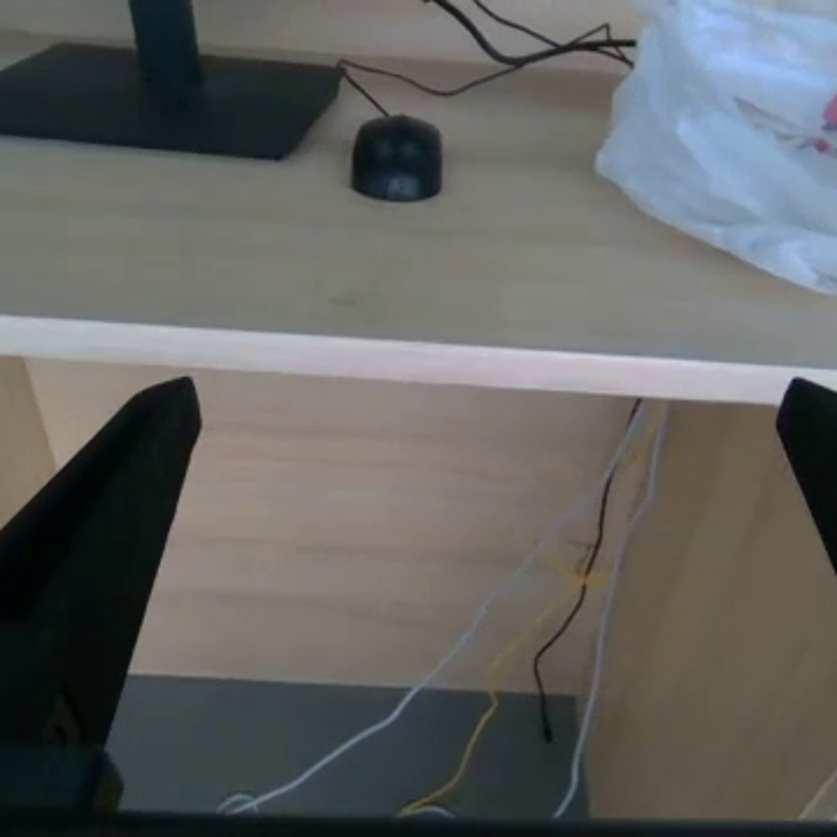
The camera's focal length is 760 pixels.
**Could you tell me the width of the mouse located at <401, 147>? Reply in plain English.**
My estimate is 46 mm.

